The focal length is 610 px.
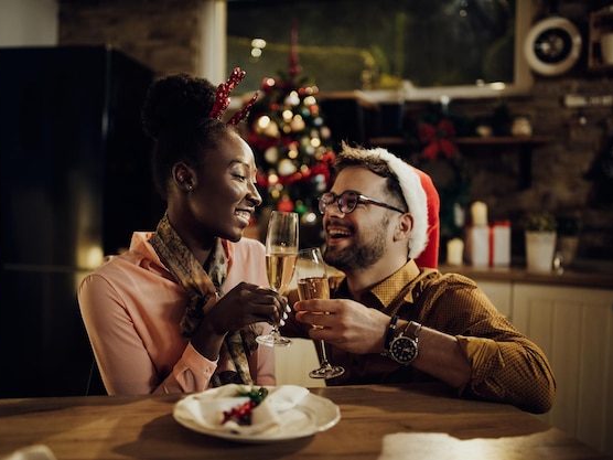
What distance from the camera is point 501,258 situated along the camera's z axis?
139 inches

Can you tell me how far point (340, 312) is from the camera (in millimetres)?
1334

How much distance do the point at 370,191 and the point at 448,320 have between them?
44cm

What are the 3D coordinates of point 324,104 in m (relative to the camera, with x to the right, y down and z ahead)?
(0.11, -0.79, 3.84)

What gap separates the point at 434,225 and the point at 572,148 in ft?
7.27

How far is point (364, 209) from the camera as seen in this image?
175 centimetres

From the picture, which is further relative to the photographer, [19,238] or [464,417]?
[19,238]

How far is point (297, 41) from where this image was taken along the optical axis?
14.2ft

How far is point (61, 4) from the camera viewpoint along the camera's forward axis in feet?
15.2

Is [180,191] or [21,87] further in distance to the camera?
[21,87]

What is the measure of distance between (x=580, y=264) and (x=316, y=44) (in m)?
2.26

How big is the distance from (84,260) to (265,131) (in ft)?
4.35

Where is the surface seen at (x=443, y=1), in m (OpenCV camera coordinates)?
(0.91, -1.51, 4.03)

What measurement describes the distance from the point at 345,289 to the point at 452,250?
1825mm

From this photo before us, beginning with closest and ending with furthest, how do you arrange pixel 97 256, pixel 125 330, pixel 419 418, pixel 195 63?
pixel 419 418 → pixel 125 330 → pixel 97 256 → pixel 195 63

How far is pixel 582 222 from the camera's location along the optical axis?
3.74 meters

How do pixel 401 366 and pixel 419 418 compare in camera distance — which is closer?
pixel 419 418

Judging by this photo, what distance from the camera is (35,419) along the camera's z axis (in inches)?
42.4

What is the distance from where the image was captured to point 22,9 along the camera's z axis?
13.6ft

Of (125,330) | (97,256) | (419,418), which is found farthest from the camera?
(97,256)

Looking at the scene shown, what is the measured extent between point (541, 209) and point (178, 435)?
3283 mm

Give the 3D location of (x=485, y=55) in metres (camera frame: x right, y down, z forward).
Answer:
(1.16, -1.13, 3.97)

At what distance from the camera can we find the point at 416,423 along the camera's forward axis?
1.12 meters
